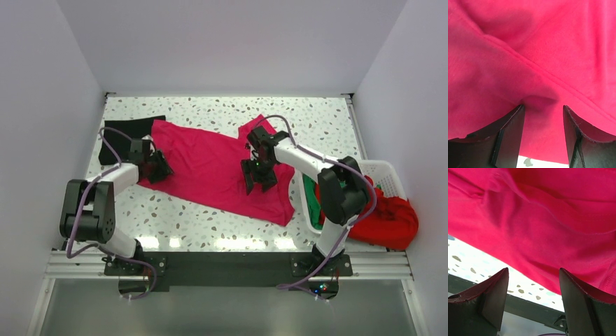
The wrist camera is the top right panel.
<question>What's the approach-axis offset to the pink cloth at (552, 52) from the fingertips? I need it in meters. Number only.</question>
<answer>0.039</answer>
